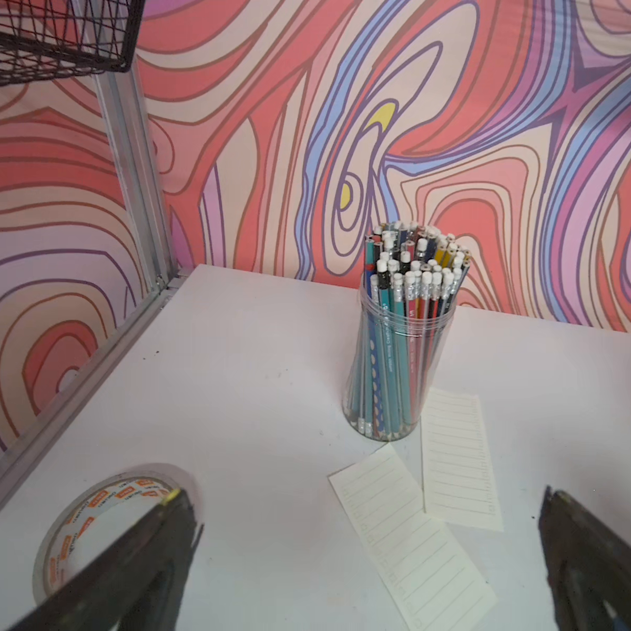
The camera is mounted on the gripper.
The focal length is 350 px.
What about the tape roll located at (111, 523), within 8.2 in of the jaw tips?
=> Nope
